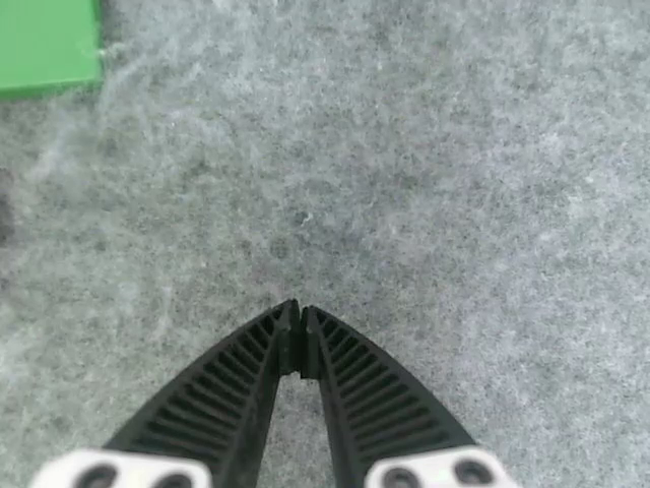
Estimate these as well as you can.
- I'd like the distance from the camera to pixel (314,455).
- 14 centimeters
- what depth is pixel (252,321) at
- 11 centimeters
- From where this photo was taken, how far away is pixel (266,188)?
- 14 centimeters
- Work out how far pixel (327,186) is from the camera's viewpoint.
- 14 centimeters
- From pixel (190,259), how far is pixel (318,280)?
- 4 centimeters
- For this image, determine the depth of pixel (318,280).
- 14 centimeters
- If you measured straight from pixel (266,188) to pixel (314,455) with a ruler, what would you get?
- 8 centimeters
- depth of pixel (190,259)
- 13 centimeters
